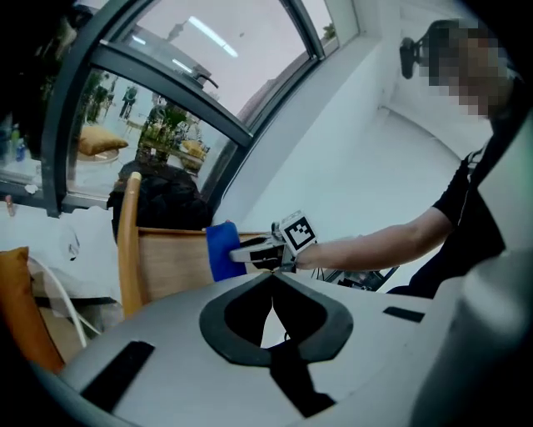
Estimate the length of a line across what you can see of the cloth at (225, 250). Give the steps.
Actual span ≈ 7.1 cm
Endpoints: (208, 254), (239, 247)
Apparent span = √((239 - 208)² + (254 - 247)²) = 32 px
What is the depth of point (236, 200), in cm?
72.4
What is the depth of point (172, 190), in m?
0.512
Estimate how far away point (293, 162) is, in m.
0.631
